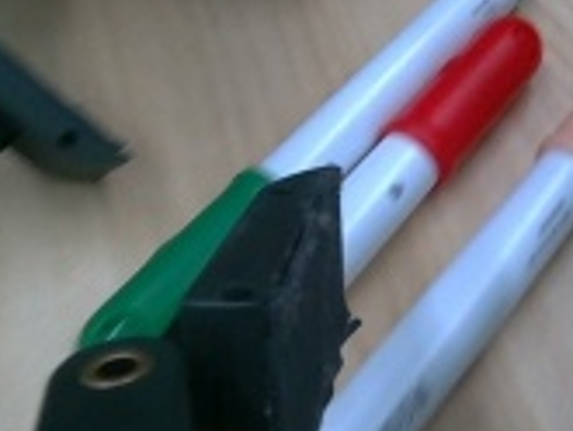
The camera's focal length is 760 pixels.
Input: Give me the range from the camera to the red-capped marker seen at column 449, row 130. Give it in centimetres. Just the number.
Output: 15.1
Input: Estimate how far from the lens the point at column 425, row 67 is. Give it in centimetres. Just the number.
Output: 16.3
Input: Estimate the distance between the camera and the green-capped marker seen at column 383, row 88. Give it in centimetres. Just the number.
Output: 16.0
Input: If I drew a straight line from the green-capped marker seen at column 383, row 88 to the point at column 12, row 175, how long would it be (centimetres)? Just the number.
Output: 8.2
Input: Is the gap between the camera and the point at column 88, row 192 smaller than 40 cm? Write 1 for yes and 0 for no.
Output: 1
Input: Where along the depth axis is the peach-capped white marker seen at column 491, row 286, counting from the camera (centimetres)? Just the number.
Output: 13.2
Input: How much farther than the point at column 505, row 307 is the point at column 355, row 140 from the camera (centimetres)? Just the number.
Output: 2.2
